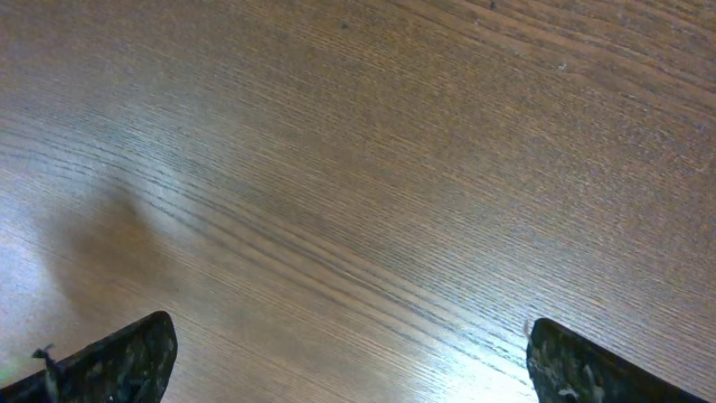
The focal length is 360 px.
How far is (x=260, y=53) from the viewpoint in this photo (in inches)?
7.83

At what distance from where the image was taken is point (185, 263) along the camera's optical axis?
24.9 centimetres

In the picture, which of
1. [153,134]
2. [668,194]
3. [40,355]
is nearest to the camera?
[668,194]

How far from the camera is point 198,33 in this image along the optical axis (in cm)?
20.3

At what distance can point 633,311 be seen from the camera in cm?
19.4

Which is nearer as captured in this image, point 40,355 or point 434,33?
point 434,33

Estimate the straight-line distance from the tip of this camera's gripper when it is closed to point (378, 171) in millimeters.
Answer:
120

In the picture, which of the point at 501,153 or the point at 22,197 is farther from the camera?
the point at 22,197

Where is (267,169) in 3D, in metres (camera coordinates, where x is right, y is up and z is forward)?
(-0.052, 0.019, 0.217)

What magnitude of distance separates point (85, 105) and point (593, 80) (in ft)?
0.958

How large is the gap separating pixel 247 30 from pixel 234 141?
62 millimetres

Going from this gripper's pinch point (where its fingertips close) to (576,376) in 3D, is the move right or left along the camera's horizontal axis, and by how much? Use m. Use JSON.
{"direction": "right", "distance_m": 0.047}

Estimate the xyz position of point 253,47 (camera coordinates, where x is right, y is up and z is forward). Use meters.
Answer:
(-0.056, 0.084, 0.199)

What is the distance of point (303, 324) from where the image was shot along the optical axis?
0.793 feet

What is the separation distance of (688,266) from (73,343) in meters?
0.424

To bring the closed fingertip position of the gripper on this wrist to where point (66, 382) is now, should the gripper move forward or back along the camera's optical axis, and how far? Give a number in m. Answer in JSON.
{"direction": "back", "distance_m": 0.035}

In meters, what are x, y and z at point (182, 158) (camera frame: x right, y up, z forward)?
(-0.108, 0.027, 0.227)

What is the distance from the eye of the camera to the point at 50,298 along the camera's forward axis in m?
0.286

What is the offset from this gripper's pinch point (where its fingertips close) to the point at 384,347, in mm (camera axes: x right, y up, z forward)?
(19, -59, 139)

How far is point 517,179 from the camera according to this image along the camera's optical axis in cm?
18.9

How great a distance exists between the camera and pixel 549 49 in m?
0.170

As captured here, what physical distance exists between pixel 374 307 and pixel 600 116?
0.160 metres

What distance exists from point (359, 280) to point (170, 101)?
0.158 metres

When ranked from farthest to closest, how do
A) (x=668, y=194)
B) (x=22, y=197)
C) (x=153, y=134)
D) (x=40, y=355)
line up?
(x=40, y=355)
(x=22, y=197)
(x=153, y=134)
(x=668, y=194)

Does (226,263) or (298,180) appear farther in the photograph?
(226,263)

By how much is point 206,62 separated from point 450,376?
0.790ft

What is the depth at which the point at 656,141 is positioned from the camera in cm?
17.1
